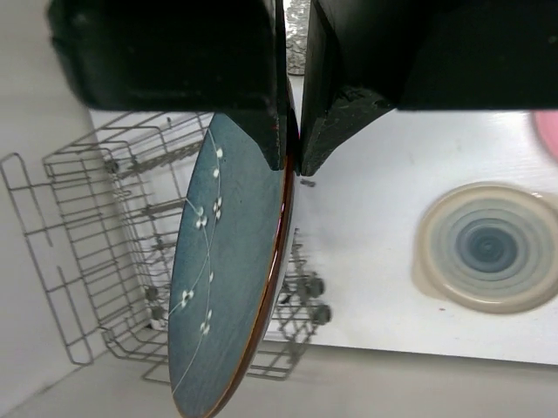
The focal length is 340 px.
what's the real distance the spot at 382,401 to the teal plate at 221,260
Roughly 392 millimetres.
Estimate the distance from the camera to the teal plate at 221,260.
Roughly 224 millimetres.
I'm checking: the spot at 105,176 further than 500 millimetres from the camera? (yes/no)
Yes.
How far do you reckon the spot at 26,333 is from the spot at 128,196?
Roughly 342 millimetres.
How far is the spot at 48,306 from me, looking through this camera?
Roughly 724 millimetres.
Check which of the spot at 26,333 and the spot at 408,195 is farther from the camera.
The spot at 26,333.
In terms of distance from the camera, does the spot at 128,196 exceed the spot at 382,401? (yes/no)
Yes.
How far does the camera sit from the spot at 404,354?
Roughly 573 millimetres.
